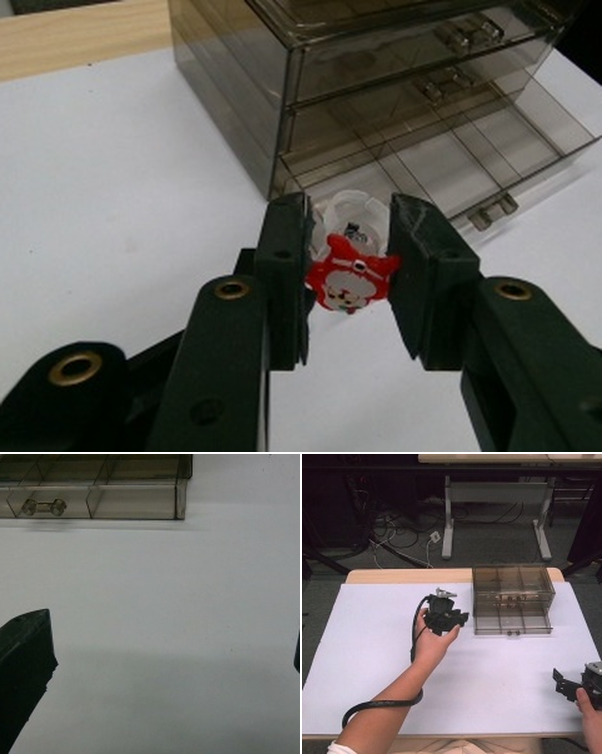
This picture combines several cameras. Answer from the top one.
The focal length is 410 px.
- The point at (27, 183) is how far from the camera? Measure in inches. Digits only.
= 8.9
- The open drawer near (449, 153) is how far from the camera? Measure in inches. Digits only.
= 11.1
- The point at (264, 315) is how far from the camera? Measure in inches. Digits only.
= 2.7
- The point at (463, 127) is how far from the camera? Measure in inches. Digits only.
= 11.7
